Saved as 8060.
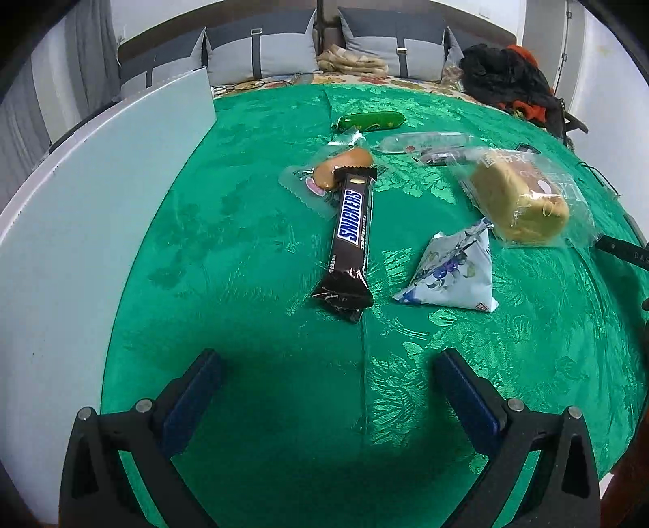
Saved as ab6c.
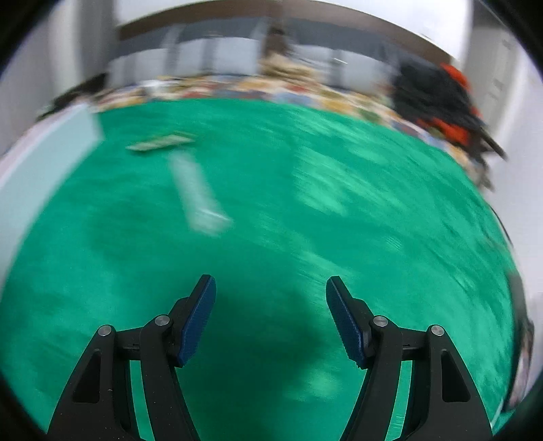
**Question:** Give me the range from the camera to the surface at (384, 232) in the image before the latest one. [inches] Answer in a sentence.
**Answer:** The surface at (384, 232) in the image before the latest one sits 6.3 inches from the camera.

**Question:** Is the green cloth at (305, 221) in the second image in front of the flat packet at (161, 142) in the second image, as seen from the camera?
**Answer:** yes

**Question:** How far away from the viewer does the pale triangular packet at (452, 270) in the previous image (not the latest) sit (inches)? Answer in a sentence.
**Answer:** By my estimate, the pale triangular packet at (452, 270) in the previous image (not the latest) is 4.4 inches from the camera.

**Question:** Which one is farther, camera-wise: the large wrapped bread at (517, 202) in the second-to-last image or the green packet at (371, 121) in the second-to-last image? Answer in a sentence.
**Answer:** As for the large wrapped bread at (517, 202) in the second-to-last image and the green packet at (371, 121) in the second-to-last image, the farther away is the green packet.

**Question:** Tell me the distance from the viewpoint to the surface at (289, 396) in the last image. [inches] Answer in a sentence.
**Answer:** The surface at (289, 396) in the last image has a depth from the camera of 4.1 inches.

